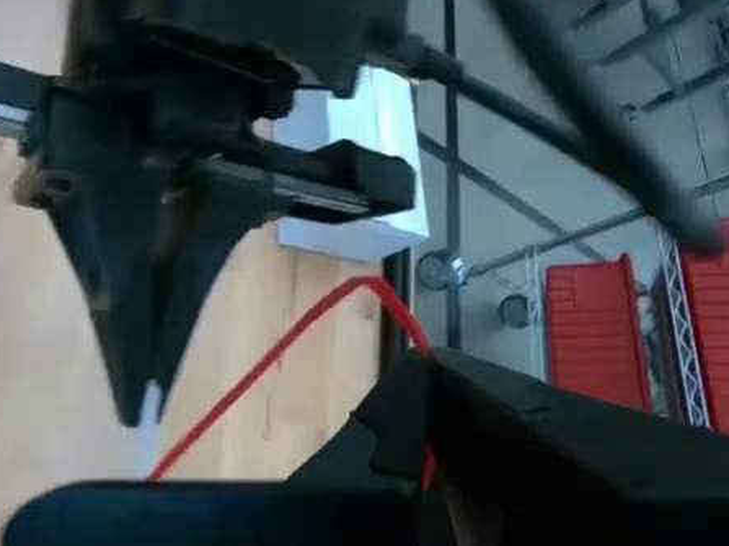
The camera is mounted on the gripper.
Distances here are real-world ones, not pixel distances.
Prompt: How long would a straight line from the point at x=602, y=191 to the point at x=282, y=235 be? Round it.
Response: 9 feet

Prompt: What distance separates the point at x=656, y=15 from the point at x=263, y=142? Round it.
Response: 12 feet

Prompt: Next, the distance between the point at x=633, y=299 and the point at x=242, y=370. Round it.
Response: 4 feet

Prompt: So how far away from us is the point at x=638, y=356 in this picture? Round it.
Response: 4 feet

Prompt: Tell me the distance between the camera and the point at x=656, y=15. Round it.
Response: 10 feet

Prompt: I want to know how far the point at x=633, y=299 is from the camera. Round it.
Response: 4 feet

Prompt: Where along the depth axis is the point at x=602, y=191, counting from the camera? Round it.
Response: 10 feet

